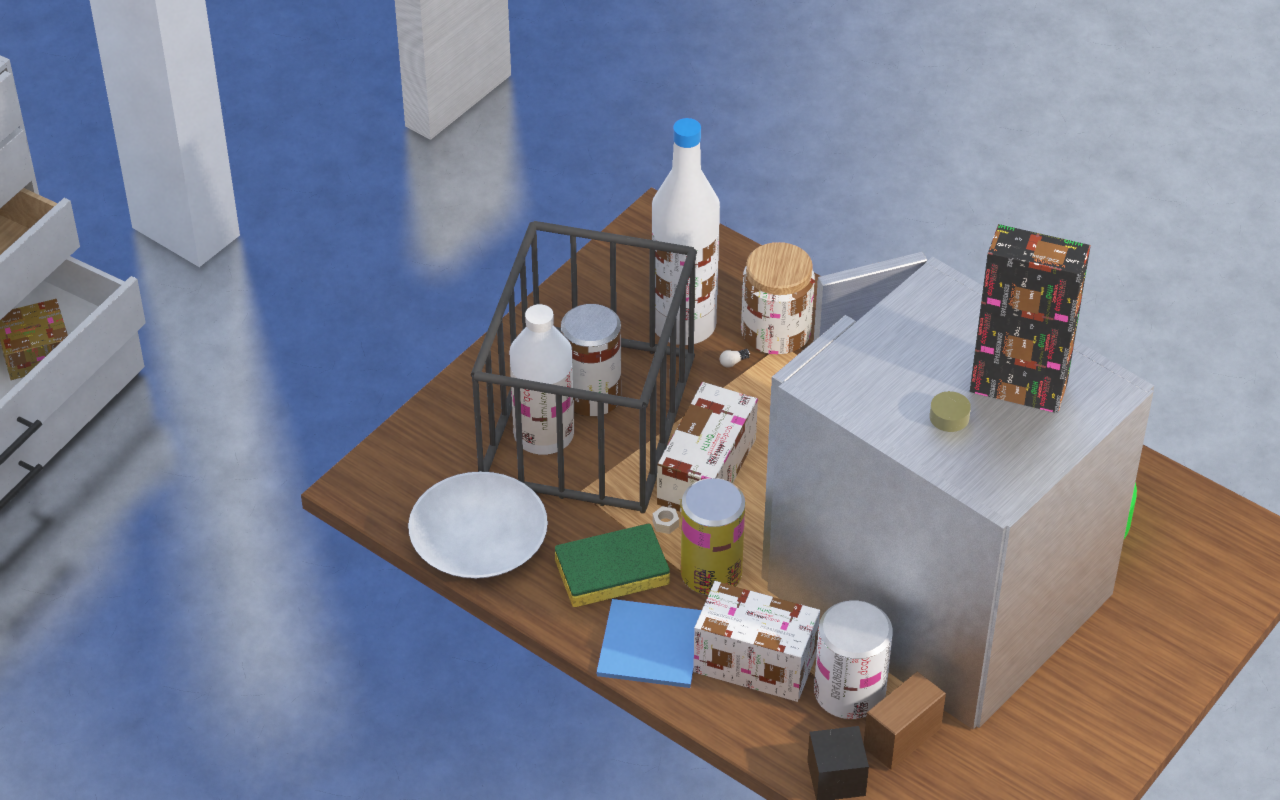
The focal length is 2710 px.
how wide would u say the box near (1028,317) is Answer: 9 cm wide.
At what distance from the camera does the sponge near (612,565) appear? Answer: 288 cm or so.
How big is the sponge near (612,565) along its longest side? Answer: 11 cm end to end.
